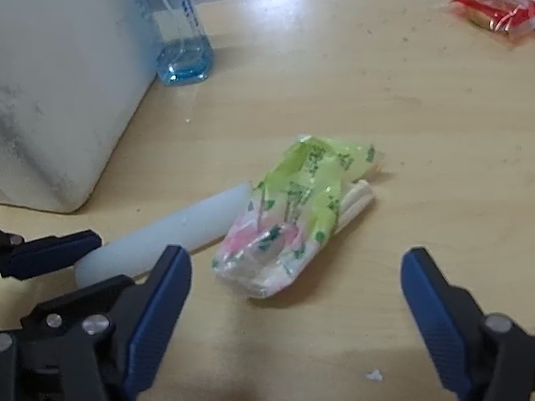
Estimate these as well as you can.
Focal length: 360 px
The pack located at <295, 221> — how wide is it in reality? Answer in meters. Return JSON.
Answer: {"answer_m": 0.037}
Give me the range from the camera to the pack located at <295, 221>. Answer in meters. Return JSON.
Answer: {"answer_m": 0.139}
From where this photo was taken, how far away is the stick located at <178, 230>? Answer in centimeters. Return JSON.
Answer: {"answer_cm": 16.9}
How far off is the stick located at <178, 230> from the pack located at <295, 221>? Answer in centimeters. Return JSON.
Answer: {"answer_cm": 6.6}
